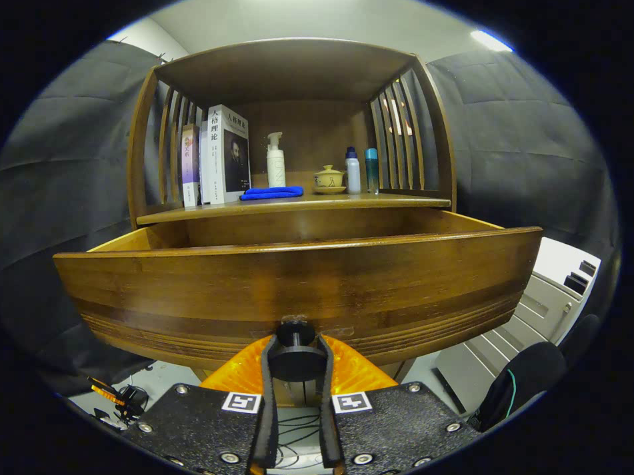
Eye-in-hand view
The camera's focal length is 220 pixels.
1. Depth difference? the wooden cabinet near (291, 84) vs. the spot at pixel (366, 395). Round it. Tell me briefly.
Around 0.39 m deeper.
2. distance from camera to the round dark knob near (296, 358)? Round it. Tell me briefly.
I'd estimate 0.10 m.
3. In this image, which is closer: the white pump bottle near (276, 161) or the drawer near (297, 278)? Tell me briefly.
That's the drawer.
4. Measure the straight-line distance from the wooden cabinet near (291, 84) to the drawer near (297, 278). Round it. Tell me briefly.
About 0.60 m, straight-line.
5. Depth to the small lidded cup near (329, 180), please. Round it. Tell me briefly.
It's about 0.51 m away.
